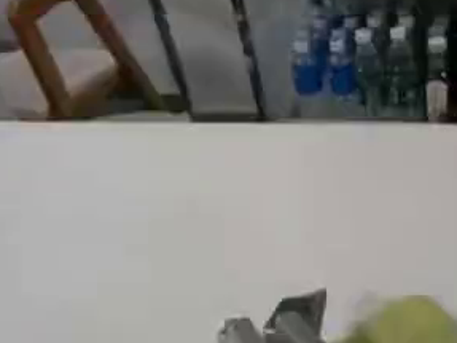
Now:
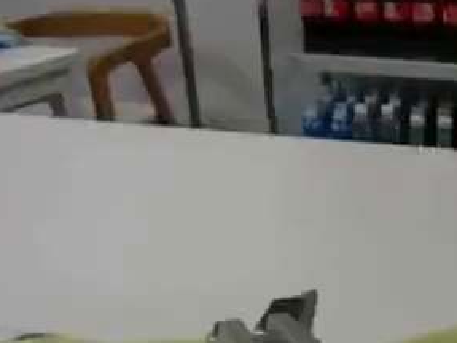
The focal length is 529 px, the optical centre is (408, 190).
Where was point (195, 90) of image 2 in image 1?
[166, 23]
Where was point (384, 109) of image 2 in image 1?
[394, 33]
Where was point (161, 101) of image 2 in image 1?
[119, 45]
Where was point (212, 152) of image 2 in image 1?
[112, 173]
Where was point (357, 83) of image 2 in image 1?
[356, 0]
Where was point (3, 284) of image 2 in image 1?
out of view
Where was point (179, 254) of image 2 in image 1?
out of view
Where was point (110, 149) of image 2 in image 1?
out of view
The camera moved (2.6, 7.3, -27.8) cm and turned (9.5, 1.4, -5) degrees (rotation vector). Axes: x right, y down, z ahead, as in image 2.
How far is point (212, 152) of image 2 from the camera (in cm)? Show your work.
Match in image 1: (112, 173)
Lens distortion: small
Without the rotation = (112, 173) rotated by (-9.5, -1.4, 5) degrees = (92, 234)
Disparity in x = 92 - 212 = -120 px
Pixels from centre = 92 - 408 = -316 px
Depth = (focal length * move right - pixels from centre * move ahead) / disparity = (529 * 2.6 - (-316) * (-27.8)) / (-120) = (1375.4 - 8784.8) / (-120) = -7409.4 / (-120) = 61.7 cm
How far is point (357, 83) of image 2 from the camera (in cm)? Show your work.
Match in image 1: (356, 0)
Lens distortion: small
Without the rotation = (356, 0) rotated by (-9.5, -1.4, 5) degrees = (358, 90)
Disparity in y = 90 - 83 = 7 px, too small to triangulate
Estimated depth: about 157.1 cm
